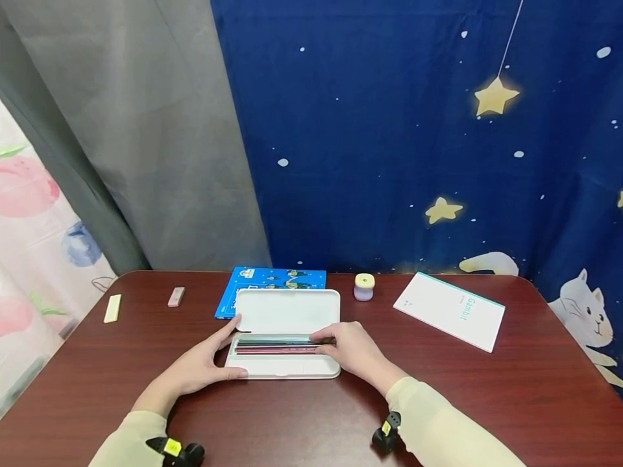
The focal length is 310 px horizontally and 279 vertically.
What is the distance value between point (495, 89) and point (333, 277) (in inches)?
20.65

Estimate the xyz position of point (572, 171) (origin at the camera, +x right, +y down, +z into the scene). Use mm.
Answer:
(501, -132, 546)

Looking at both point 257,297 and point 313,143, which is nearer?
point 313,143

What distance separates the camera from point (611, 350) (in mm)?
490

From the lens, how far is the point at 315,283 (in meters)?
0.706

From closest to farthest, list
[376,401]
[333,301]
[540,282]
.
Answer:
[376,401] < [333,301] < [540,282]

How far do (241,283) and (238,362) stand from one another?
211mm

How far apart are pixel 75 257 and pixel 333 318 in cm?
52.6

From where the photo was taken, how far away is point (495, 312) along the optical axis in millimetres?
631

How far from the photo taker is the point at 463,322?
0.611m

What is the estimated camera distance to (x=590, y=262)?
21.68 inches

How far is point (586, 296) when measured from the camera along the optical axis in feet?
1.766

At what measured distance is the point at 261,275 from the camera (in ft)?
2.410

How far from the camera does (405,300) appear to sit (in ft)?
2.181

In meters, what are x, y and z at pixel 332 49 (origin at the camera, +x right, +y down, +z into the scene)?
(0.031, -0.296, 0.442)

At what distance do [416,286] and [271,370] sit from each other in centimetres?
37.3

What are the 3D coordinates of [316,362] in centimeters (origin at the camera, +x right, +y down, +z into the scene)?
(1.0, 25.7, 55.1)

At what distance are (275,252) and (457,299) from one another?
0.430 m

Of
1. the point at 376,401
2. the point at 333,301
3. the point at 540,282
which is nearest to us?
the point at 376,401

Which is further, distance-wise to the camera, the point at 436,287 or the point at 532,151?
the point at 436,287

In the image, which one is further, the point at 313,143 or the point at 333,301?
the point at 333,301

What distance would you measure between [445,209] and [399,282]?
220 mm

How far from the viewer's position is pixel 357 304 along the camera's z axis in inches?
26.68
